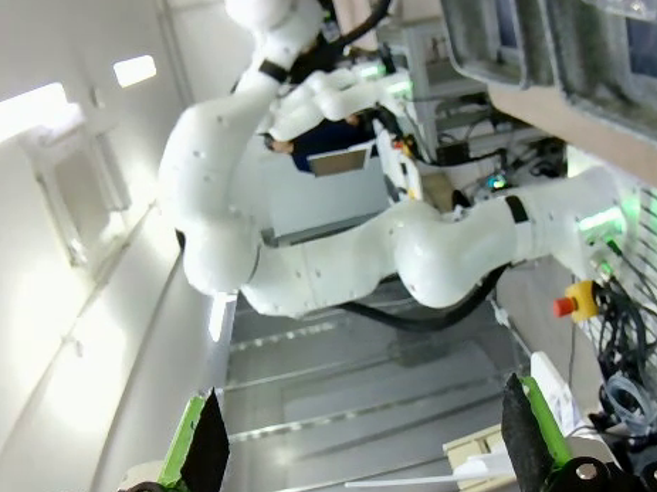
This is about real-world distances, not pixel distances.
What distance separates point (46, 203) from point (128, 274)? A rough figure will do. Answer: About 0.8 metres.
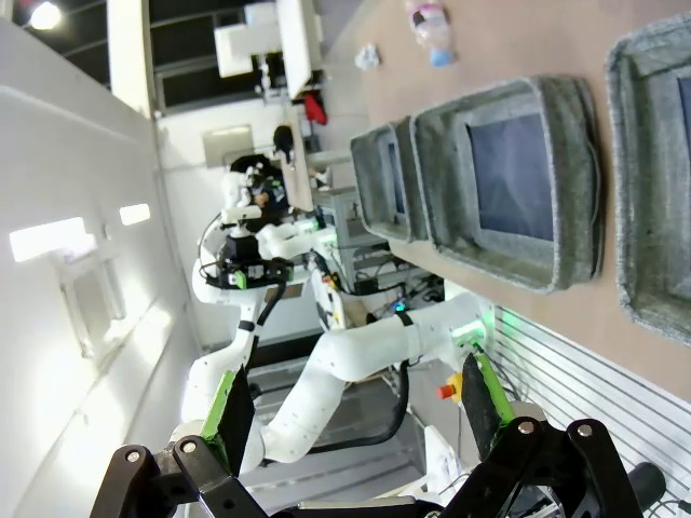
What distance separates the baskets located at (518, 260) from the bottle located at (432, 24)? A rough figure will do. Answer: About 0.4 metres.
